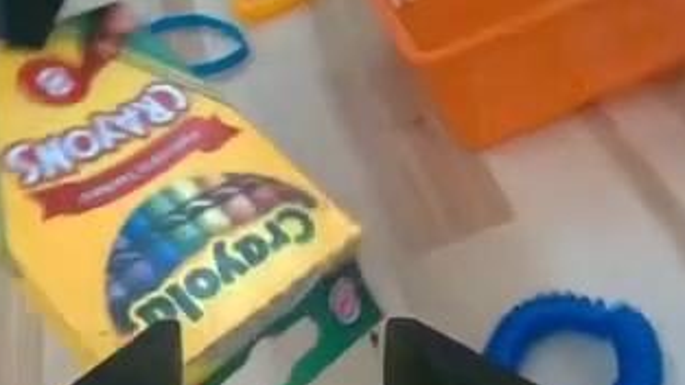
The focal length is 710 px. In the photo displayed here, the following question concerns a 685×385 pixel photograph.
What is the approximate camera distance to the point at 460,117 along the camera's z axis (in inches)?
9.66

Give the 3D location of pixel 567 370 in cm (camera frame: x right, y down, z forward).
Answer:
(6.1, 4.9, 20.4)

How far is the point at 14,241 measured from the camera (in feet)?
0.46

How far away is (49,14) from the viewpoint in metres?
0.17

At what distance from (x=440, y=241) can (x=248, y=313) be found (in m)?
0.11

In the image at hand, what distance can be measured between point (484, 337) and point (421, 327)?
11.7 centimetres

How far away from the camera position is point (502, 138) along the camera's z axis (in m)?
0.26

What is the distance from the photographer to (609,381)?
20.0cm

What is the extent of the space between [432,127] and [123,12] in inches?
5.11

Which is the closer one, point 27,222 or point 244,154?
point 27,222

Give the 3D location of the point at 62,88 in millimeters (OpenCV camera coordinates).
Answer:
(-69, -26, 167)

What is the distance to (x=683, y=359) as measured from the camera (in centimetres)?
19.9

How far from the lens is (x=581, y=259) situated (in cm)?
22.6

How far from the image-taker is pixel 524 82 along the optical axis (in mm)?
238

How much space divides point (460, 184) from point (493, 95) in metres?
0.04

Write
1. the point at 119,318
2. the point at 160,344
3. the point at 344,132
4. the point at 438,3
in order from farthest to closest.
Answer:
the point at 438,3 → the point at 344,132 → the point at 119,318 → the point at 160,344

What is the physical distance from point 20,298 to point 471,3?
0.23m

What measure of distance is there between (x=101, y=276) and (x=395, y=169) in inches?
5.85

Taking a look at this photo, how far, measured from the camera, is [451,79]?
0.23 metres

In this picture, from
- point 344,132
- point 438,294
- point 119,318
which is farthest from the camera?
point 344,132

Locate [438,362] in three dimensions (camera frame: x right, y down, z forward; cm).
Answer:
(1.2, 2.1, 9.0)

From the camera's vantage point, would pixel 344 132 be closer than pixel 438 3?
Yes

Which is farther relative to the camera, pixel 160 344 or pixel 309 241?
pixel 309 241
